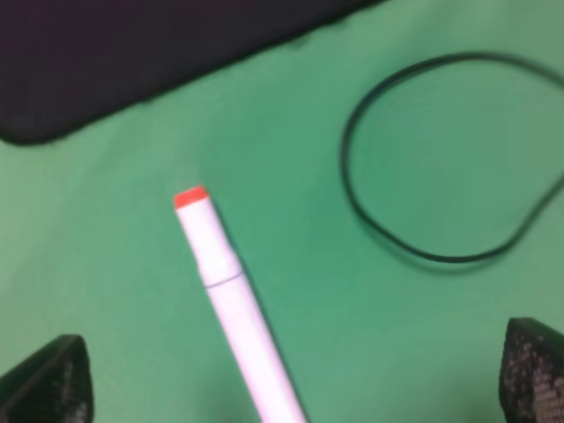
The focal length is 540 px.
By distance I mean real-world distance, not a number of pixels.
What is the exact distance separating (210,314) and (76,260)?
5.9 cm

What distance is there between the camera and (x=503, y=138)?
0.238 m

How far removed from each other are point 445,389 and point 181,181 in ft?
0.481

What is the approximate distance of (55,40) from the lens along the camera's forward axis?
0.213 meters

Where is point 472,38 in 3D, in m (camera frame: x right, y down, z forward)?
(0.082, -0.076, 0.235)

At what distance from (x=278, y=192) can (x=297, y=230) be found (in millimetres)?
18

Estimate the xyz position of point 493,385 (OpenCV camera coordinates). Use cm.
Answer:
(9.3, 7.7, 24.2)

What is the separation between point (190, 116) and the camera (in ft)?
0.729

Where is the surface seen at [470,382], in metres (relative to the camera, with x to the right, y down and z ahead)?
(0.082, 0.075, 0.240)

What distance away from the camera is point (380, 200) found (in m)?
0.233

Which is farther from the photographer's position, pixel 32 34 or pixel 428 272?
pixel 428 272

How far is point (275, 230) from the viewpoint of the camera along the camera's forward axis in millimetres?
228

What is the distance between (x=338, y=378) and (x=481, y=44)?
0.158 metres

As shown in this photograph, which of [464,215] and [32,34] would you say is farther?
[464,215]

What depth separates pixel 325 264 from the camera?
0.758 ft

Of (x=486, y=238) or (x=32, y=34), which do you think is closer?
(x=32, y=34)

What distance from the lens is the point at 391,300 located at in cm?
23.5

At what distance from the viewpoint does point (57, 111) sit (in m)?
0.215

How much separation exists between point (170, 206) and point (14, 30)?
9.1cm

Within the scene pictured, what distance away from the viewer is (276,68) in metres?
0.226
